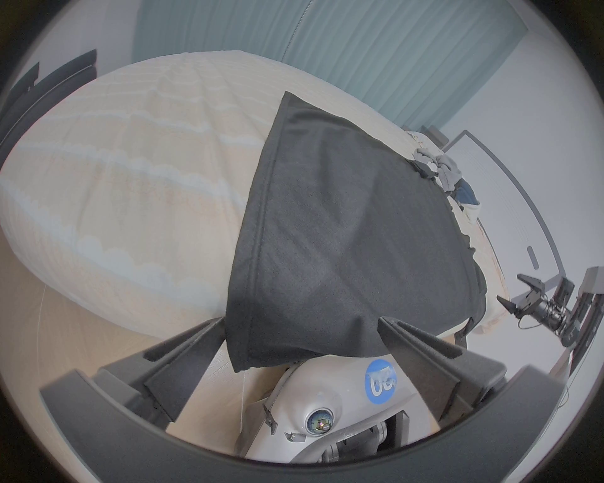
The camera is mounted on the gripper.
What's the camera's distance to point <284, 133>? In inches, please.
7.4 in

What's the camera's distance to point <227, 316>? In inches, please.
3.3 in

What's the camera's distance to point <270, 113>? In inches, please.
8.4 in

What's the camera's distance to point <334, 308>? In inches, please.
4.2 in

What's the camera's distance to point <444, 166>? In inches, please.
17.9 in

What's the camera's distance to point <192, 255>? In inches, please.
3.5 in

